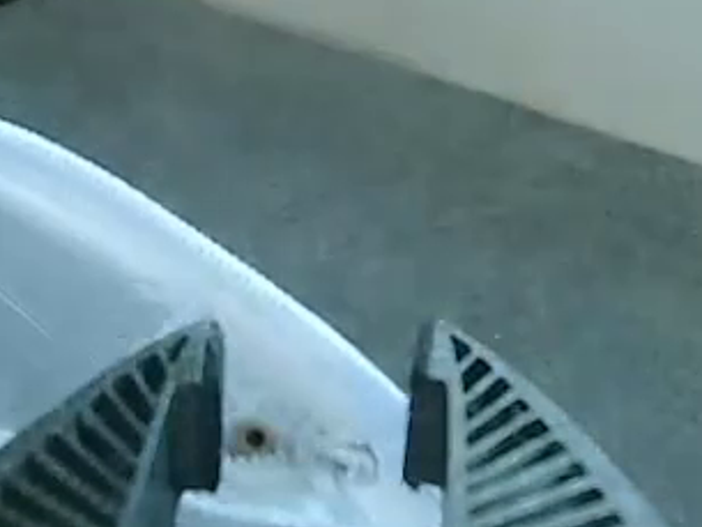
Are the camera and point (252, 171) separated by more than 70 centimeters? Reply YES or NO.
NO
